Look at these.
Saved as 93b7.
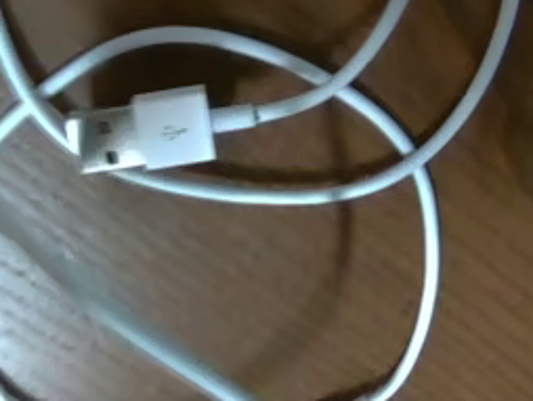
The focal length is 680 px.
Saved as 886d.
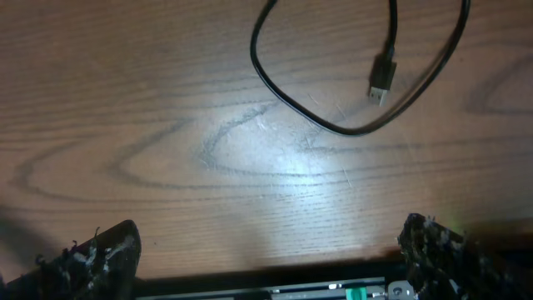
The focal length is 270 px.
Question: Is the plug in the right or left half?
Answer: right

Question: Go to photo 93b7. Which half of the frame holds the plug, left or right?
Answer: left

